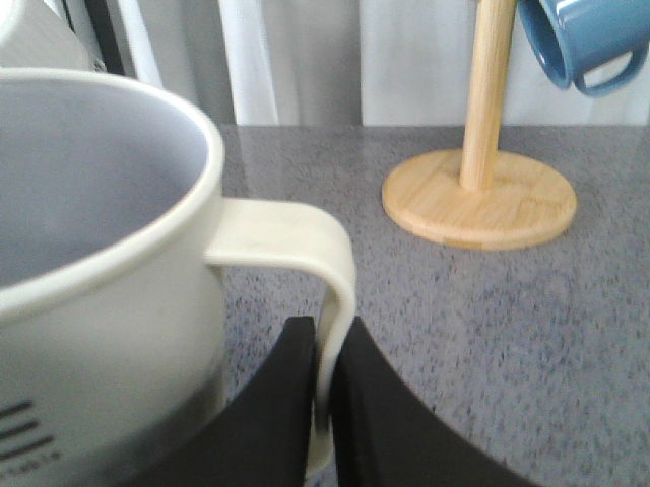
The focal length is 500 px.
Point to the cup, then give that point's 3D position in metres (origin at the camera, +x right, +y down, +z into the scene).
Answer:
(103, 285), at (-0.028, 0.007, 0.065)

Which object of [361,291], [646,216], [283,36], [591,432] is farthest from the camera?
[283,36]

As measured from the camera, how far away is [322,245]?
9.0cm

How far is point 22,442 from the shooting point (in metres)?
0.070

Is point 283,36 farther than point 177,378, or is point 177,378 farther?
point 283,36

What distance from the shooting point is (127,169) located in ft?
0.402

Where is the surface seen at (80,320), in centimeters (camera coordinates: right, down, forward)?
(-3.1, 1.1, 6.5)

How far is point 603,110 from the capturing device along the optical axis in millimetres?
460

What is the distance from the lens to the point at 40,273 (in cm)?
13.4

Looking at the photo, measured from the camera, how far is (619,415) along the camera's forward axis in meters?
0.209

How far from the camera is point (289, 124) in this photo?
528 mm

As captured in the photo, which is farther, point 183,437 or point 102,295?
point 183,437

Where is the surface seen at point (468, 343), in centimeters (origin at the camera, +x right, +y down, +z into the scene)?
(7.3, 5.5, 24.8)

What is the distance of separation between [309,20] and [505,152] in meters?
0.230

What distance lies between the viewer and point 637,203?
13.73 inches

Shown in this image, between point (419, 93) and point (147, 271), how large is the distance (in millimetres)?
440

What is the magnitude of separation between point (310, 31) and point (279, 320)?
332mm
